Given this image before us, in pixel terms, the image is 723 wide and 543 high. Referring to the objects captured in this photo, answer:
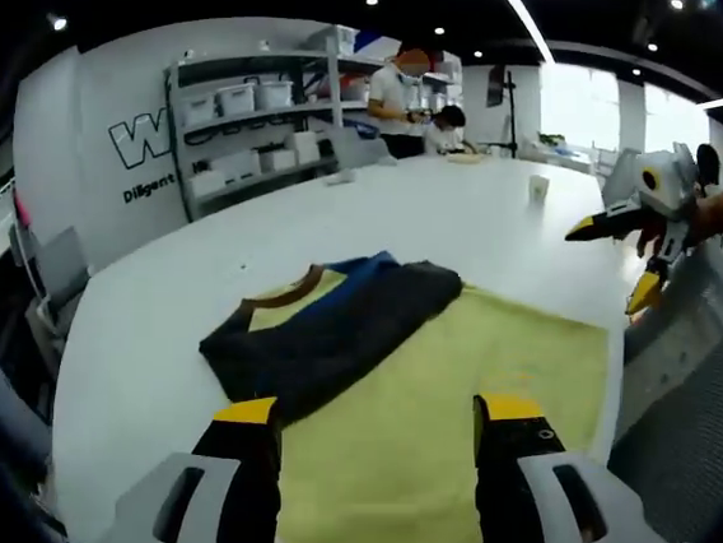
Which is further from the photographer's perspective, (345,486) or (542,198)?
(542,198)

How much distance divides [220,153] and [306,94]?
1214mm

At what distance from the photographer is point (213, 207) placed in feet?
7.275

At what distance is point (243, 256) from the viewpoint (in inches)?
20.75

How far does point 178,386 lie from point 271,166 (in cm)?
234.8

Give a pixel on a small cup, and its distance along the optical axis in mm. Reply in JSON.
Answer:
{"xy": [539, 188], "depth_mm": 644}

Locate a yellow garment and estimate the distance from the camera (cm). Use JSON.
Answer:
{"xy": [476, 386], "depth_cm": 21.4}

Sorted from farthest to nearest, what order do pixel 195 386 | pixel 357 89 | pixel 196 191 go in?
pixel 357 89
pixel 196 191
pixel 195 386

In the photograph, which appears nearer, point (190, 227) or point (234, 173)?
point (190, 227)

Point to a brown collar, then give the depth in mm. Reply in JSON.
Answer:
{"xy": [288, 289], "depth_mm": 366}

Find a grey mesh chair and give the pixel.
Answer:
[708, 404]

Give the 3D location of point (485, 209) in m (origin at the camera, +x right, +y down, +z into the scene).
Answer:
(0.320, -0.162, 0.637)

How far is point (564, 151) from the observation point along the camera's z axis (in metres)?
2.542

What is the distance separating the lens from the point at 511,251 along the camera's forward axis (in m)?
0.430

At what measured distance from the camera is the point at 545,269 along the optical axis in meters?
0.366

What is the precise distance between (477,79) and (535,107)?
1.282 metres

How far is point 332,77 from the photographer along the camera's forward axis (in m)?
2.113

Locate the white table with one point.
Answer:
(148, 340)

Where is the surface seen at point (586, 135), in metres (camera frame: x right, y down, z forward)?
(4.174, -2.629, 3.282)

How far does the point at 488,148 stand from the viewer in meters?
1.704

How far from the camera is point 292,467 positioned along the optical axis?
0.164 m

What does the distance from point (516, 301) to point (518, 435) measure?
0.902 ft
